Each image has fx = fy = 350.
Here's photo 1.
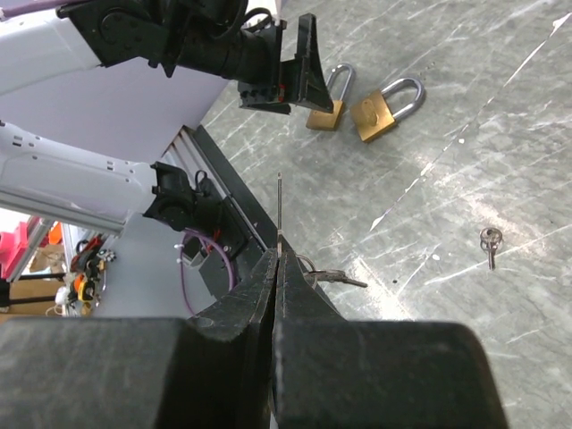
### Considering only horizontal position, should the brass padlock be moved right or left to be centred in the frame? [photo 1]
left

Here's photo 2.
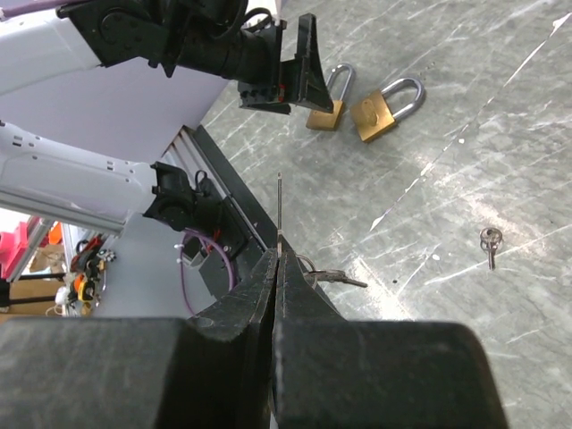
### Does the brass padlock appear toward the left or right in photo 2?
right

